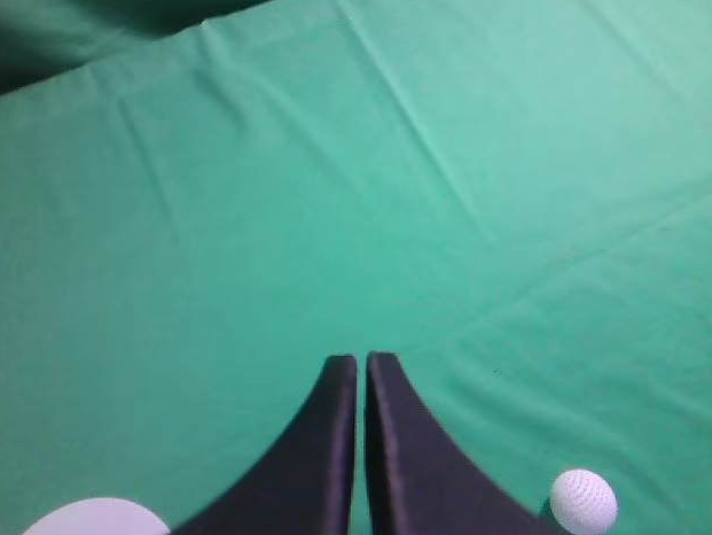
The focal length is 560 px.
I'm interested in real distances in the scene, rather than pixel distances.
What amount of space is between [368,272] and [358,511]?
0.17 metres

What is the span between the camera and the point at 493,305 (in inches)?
17.17

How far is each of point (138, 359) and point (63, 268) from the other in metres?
0.10

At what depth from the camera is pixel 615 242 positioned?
458 mm

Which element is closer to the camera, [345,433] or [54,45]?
[345,433]

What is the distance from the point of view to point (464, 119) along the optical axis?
49.9 centimetres

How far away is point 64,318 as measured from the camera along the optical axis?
42.4cm

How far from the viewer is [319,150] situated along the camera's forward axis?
484 mm

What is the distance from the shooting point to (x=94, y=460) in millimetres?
389

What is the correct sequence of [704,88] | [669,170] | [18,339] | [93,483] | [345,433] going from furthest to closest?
[704,88] → [669,170] → [18,339] → [93,483] → [345,433]

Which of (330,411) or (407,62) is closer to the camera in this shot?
(330,411)

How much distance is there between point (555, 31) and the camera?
1.765 ft

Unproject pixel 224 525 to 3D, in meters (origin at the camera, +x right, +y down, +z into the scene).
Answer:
(-0.014, 0.028, 0.063)

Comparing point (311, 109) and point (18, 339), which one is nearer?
point (18, 339)

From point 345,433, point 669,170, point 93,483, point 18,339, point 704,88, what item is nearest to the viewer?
point 345,433

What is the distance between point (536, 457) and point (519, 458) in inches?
0.44

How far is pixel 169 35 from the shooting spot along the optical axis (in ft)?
1.79

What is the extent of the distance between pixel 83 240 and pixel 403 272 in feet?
0.83

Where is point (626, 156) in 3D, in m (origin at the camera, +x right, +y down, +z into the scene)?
(0.234, -0.096, 0.489)

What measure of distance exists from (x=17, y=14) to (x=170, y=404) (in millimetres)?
348

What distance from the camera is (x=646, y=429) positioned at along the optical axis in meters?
0.41

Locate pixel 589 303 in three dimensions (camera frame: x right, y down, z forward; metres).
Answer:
(0.180, 0.028, 0.439)

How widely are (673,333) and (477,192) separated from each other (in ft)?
0.60
